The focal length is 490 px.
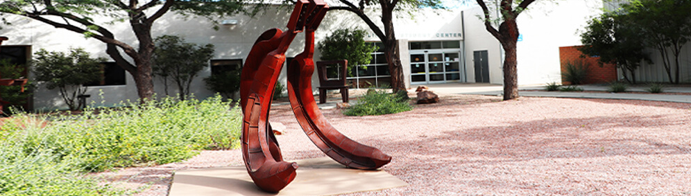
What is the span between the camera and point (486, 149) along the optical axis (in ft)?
20.9

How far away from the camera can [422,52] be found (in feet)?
86.6

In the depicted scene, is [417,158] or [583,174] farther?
[417,158]

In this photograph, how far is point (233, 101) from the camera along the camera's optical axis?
19258 millimetres

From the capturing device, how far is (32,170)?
155 inches

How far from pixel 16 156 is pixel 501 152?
530 cm

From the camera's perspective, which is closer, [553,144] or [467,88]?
[553,144]

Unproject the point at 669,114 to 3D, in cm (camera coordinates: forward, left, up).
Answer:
(884, -591, -30)

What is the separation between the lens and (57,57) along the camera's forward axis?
16.6 metres

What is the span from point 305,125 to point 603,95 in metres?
11.8

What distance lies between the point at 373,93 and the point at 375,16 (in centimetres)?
1024

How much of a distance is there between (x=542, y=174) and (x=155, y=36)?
16.7 metres

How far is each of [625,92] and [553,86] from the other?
262 centimetres

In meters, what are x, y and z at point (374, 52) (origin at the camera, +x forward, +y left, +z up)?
(24.37, -1.43, 2.27)

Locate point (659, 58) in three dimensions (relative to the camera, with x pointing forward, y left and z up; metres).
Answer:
(18.69, -12.10, 1.52)

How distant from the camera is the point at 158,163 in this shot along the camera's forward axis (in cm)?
596

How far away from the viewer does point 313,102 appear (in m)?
5.53

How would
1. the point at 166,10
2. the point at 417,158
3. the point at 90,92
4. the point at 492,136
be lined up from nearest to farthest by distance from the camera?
1. the point at 417,158
2. the point at 492,136
3. the point at 166,10
4. the point at 90,92

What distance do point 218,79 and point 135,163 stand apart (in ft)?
43.0

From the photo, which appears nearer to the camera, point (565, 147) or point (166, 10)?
point (565, 147)

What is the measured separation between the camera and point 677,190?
3.83 meters

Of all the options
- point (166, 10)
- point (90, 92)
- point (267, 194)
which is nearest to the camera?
point (267, 194)

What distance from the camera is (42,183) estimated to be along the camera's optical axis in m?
3.94
